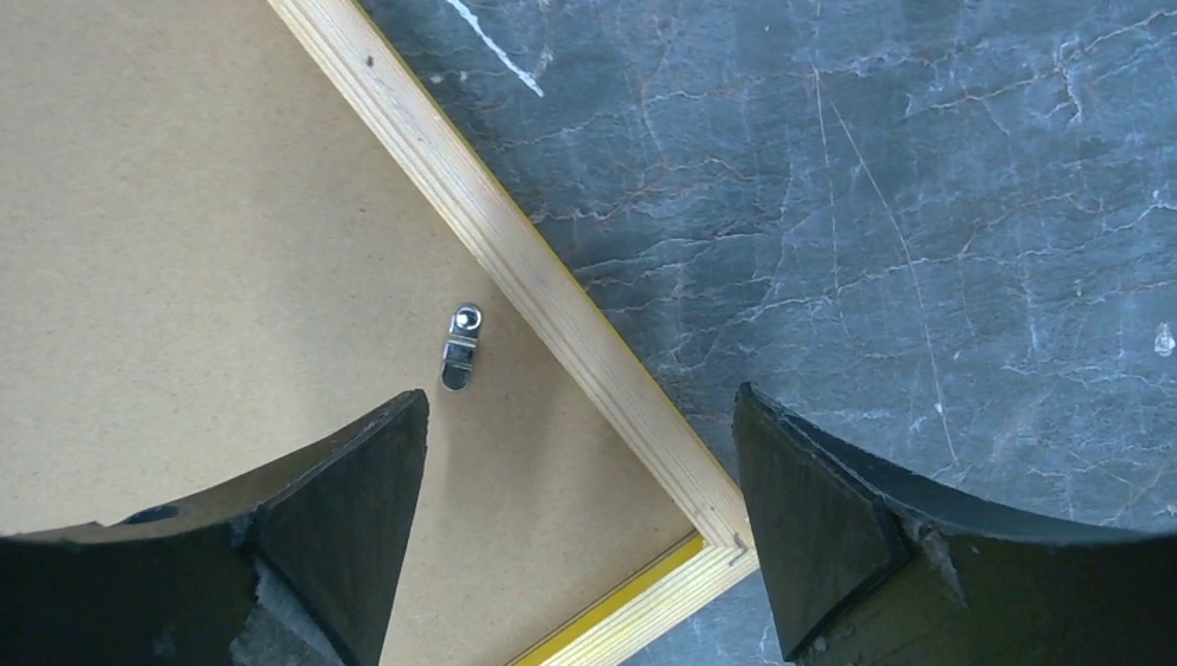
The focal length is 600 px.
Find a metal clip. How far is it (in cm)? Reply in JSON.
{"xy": [468, 315], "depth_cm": 16.9}
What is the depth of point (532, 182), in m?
0.16
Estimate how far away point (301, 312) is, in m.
0.17
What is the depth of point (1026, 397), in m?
0.18
